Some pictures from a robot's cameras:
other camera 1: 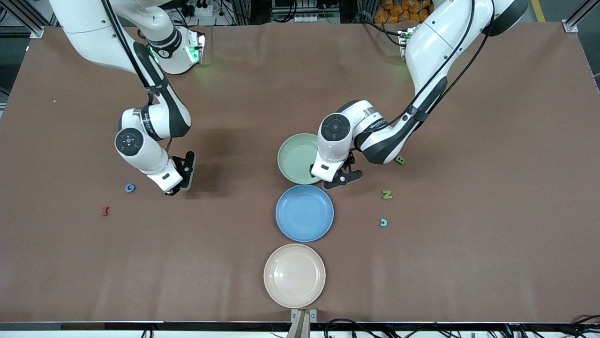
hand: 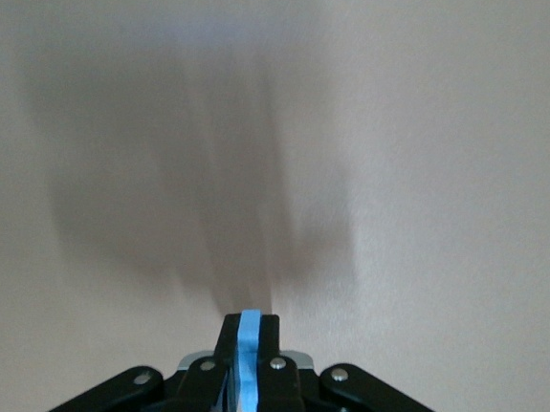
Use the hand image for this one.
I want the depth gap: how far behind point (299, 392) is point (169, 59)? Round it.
0.06m.
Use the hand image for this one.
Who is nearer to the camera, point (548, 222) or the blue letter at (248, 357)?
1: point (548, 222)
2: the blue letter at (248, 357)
2
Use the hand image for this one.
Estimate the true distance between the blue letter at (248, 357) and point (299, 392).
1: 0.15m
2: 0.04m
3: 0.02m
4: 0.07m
2
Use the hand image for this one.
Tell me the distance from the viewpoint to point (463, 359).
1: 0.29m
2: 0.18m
2
